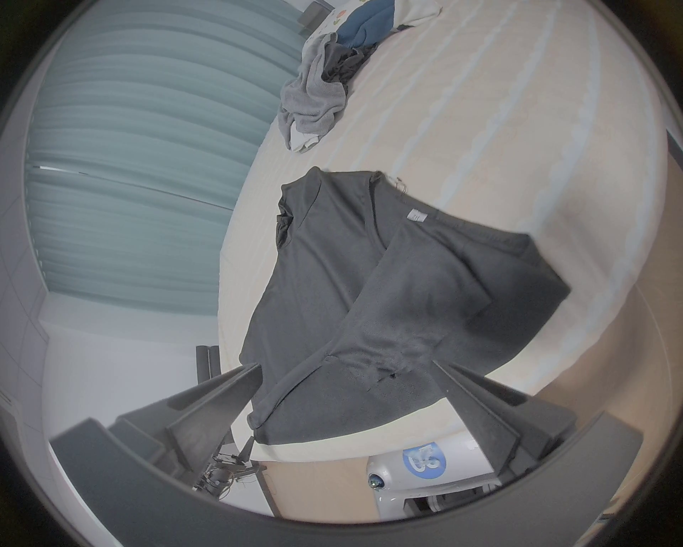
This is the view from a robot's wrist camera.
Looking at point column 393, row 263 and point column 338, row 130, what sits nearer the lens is point column 393, row 263.
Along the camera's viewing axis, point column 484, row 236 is 11.9 cm out.
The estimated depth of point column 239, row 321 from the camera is 59.8 cm.
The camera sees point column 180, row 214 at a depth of 123.9 cm.
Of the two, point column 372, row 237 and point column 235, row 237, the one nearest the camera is point column 372, row 237.
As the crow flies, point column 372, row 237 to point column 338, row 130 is 25.9 cm.
